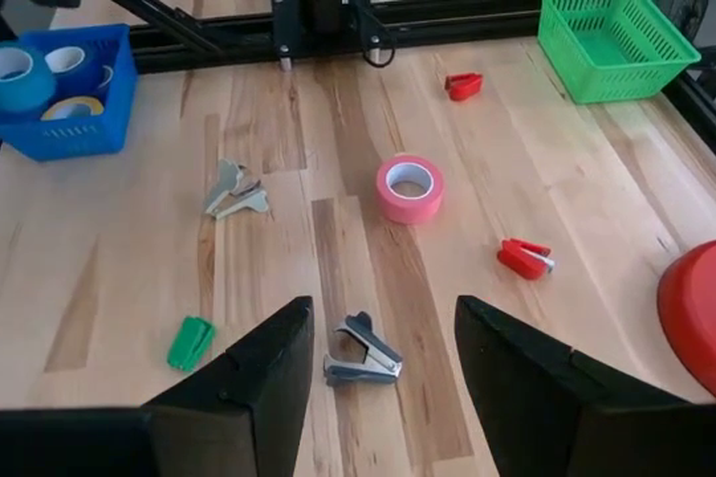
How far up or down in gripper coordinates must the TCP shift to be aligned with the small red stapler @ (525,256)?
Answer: Down by 8.1 cm.
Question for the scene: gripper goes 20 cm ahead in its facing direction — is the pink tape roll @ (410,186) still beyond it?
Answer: Yes.
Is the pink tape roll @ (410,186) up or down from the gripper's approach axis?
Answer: Down.
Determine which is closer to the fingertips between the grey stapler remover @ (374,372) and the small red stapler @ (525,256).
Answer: The grey stapler remover.
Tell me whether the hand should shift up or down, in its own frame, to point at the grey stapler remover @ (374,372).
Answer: Down.
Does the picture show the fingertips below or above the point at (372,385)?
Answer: Above.
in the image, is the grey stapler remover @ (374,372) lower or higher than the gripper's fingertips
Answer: Lower.
